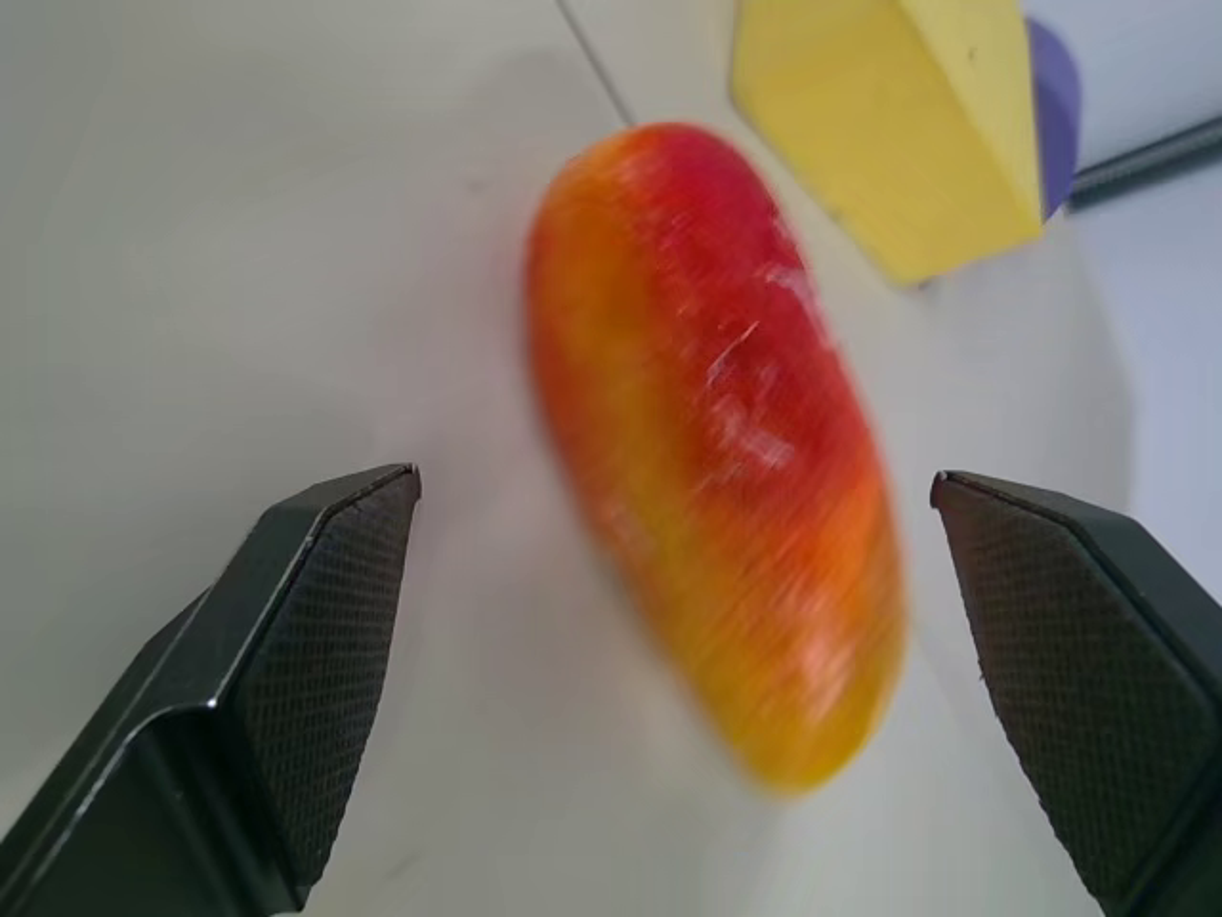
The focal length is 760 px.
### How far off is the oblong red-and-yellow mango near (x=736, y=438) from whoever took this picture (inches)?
Roughly 4.6 inches.

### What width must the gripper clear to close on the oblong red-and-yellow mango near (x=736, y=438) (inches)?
Roughly 2.0 inches.

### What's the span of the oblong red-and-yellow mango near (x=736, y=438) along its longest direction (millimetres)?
Roughly 114 millimetres.

